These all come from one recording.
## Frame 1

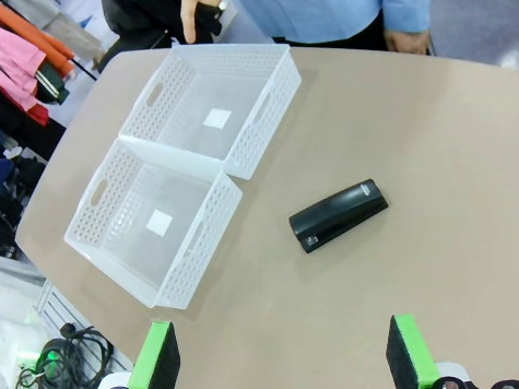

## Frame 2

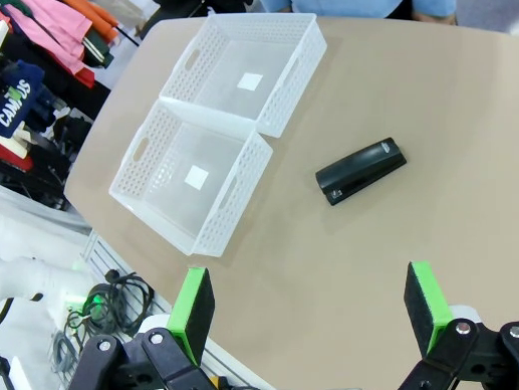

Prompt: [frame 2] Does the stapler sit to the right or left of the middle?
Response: right

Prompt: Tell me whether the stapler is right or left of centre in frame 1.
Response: right

